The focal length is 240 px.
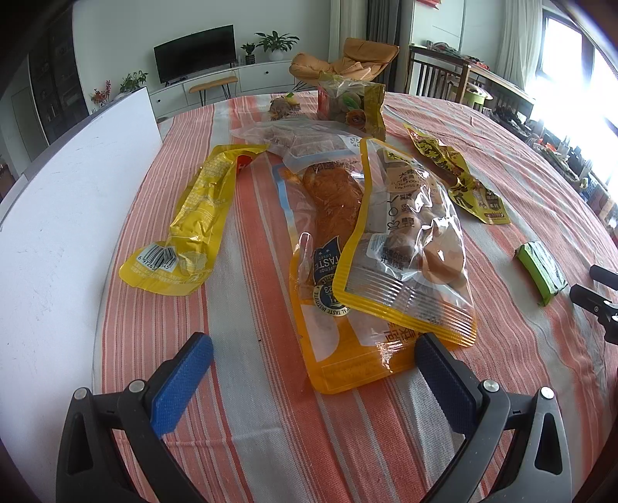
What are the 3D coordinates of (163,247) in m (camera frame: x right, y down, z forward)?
(-0.093, -0.012, 0.127)

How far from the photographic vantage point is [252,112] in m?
0.307

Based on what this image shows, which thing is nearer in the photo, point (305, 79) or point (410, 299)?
point (410, 299)

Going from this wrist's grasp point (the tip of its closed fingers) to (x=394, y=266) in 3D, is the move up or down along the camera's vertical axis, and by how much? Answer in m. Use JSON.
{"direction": "up", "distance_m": 0.035}

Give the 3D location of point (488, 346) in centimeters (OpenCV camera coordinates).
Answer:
(10.2, 4.7, 10.4)

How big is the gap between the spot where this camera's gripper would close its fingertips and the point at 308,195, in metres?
0.090

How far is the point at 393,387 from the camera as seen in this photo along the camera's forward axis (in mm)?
97

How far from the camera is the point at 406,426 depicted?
0.085 metres

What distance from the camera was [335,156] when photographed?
17.5cm

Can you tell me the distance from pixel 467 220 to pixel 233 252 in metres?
0.183

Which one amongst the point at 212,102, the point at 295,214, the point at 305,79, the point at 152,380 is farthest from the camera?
the point at 212,102

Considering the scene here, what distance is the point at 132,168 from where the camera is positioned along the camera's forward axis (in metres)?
0.182

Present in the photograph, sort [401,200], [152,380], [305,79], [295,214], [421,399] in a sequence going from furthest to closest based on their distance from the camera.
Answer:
[305,79], [295,214], [401,200], [421,399], [152,380]

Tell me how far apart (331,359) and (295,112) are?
31.1cm

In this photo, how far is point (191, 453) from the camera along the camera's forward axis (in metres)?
0.075

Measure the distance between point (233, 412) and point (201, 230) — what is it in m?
0.102

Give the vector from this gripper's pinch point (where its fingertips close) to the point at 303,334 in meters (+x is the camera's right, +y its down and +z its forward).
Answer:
(-0.004, -0.004, -0.025)

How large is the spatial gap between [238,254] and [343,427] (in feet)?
0.372

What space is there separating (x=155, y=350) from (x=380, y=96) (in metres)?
0.280

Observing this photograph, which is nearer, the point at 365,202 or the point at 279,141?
the point at 365,202

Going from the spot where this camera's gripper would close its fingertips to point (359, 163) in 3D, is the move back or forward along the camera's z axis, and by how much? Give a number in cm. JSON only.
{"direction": "forward", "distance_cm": 4.4}

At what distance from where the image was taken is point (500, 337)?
10.6 centimetres

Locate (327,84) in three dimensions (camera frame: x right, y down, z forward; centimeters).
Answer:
(1.8, -21.9, 22.6)

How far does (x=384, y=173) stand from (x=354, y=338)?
4.27 inches

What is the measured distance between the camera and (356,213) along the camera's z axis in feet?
0.458

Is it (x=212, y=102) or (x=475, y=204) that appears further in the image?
(x=212, y=102)

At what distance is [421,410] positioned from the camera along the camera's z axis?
0.089 m
